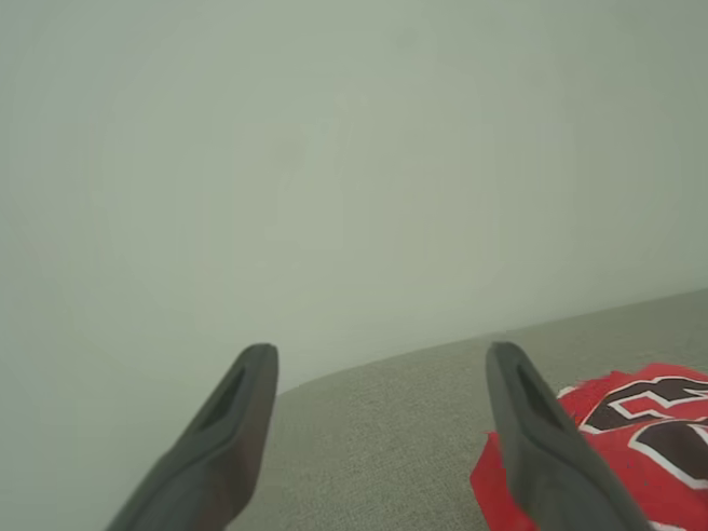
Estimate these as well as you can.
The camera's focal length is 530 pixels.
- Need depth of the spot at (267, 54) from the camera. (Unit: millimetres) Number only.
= 438
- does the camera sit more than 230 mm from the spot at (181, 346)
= Yep
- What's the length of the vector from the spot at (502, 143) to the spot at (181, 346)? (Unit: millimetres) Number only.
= 348
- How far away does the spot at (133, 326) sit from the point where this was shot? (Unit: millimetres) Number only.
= 492
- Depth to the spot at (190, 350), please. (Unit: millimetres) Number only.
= 508
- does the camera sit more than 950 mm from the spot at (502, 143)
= Nope
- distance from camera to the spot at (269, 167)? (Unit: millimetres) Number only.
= 465
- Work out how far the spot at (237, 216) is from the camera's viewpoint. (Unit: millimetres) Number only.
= 474
